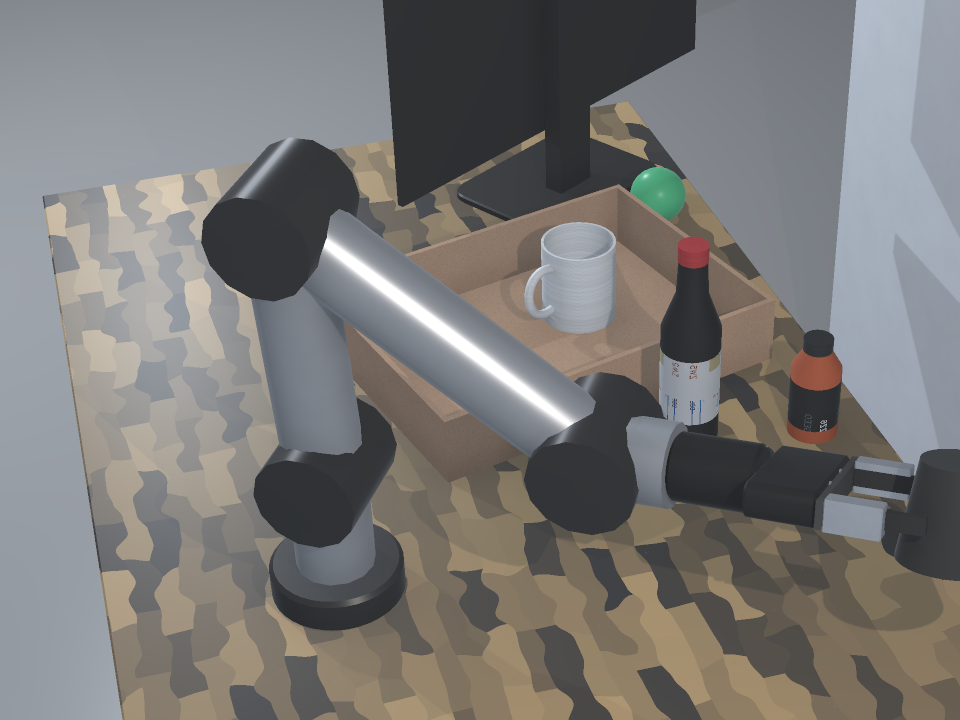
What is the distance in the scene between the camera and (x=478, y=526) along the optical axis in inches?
70.15

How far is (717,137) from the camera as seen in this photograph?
152.37 inches

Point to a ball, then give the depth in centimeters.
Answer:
(660, 191), 219.6 centimeters

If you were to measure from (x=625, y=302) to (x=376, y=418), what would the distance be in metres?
0.530

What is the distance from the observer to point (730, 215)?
3.603 m

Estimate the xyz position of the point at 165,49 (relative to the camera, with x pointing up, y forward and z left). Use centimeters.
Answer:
(72.9, 433.8, 73.9)

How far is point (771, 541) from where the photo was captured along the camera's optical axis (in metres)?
1.747

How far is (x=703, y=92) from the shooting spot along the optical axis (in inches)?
159.21

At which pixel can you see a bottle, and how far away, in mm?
[815, 390], 1830 mm

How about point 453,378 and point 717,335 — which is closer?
point 453,378

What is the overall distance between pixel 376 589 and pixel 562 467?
251 millimetres

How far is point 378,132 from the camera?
3.950 metres

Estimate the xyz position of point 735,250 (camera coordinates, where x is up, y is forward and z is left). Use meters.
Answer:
(0.129, 2.181, -0.302)

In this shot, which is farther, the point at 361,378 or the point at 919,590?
the point at 361,378

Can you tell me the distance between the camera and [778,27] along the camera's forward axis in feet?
14.120

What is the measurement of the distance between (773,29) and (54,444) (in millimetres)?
2062

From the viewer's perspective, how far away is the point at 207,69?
4.240 metres

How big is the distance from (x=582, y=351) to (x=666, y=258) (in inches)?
7.02
